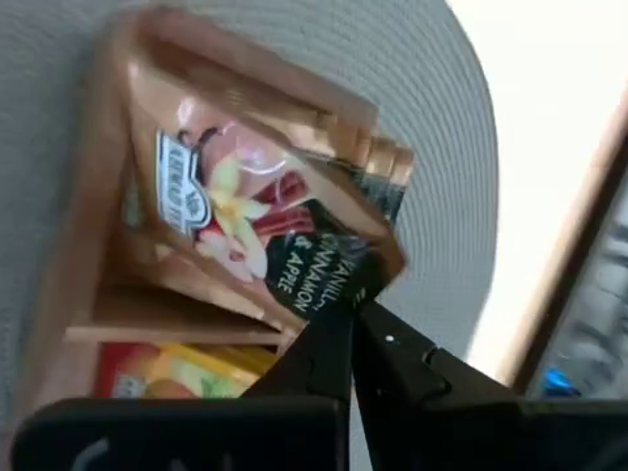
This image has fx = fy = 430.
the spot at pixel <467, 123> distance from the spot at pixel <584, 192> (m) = 0.177
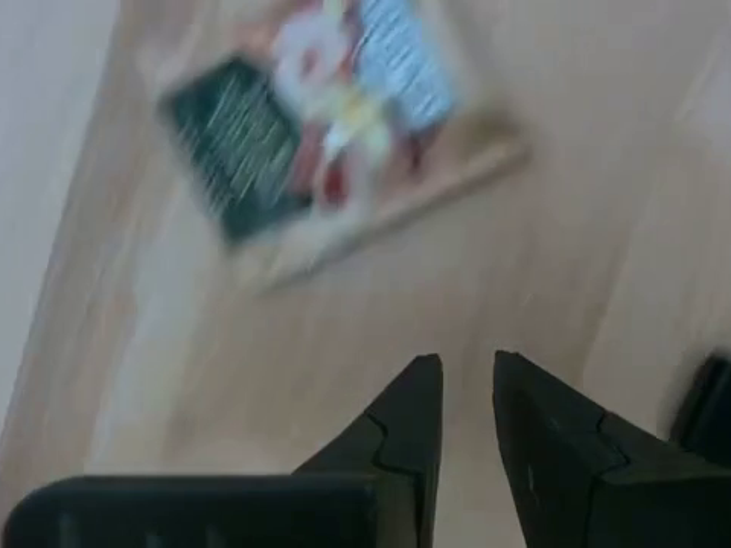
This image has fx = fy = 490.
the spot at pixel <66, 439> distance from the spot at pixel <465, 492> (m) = 0.113
